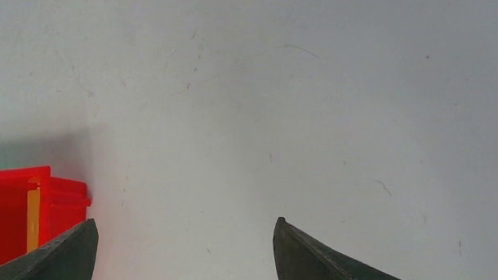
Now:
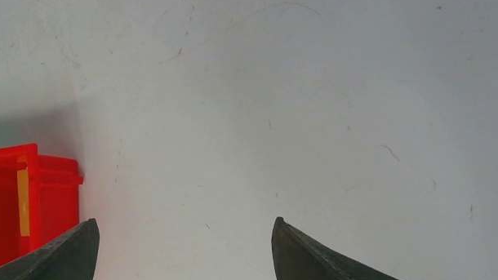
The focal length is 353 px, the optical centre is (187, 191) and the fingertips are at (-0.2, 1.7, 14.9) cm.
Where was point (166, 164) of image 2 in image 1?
[171, 190]
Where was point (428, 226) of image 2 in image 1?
[419, 259]
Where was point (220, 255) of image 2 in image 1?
out of view
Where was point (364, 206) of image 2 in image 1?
[359, 238]
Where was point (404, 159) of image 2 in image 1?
[396, 194]
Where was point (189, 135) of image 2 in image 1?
[195, 163]
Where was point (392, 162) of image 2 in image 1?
[385, 197]
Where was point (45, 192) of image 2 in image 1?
[54, 212]
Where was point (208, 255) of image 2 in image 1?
out of view
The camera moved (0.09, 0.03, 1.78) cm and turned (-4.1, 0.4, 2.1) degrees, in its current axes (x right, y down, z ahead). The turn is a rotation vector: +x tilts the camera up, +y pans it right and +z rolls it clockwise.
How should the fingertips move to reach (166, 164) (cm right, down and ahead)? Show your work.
Same point in image 1: (171, 190)
Lens distortion: small
Without the rotation = (171, 190) rotated by (4.1, -0.4, -2.1) degrees = (168, 165)
Shift in x = 168 − 166 = 2 px, too small to triangulate
Estimated depth ≈ 37.8 cm
Right of the camera = (x − centre x) × depth / focal length = (166 − 187) × 37.8 / 353 = -2.2 cm
Down from the camera = (y − centre y) × depth / focal length = (164 − 191) × 37.8 / 353 = -2.9 cm
From the fingertips = (right, down, depth) − fingertips = (-2.2, -2.9, 37.8) − (-0.2, 1.7, 14.9) = (-2.0, -4.6, 22.9) cm
Between the fingers? no
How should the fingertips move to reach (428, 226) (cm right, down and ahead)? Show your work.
Same point in image 1: (419, 259)
Lens distortion: small
Without the rotation = (419, 259) rotated by (4.1, -0.4, -2.1) degrees = (415, 225)
Shift in x = 415 − 428 = -13 px
Pixels from centre = 415 − 187 = 228 px
Depth = (focal length × move right − pixels from centre × move ahead) / shift = (353 × 0.09 − 228 × 1.78) / (-13) = (31.77 − 405.84) / (-13) = -374.07 / (-13) = 28.8 cm
Right of the camera ≈ 19.9 cm
Down from the camera ≈ 2.9 cm
From the fingertips = (right, down, depth) − fingertips = (19.9, 2.9, 28.8) − (-0.2, 1.7, 14.9) = (20.1, 1.2, 13.9) cm
Between the fingers? no
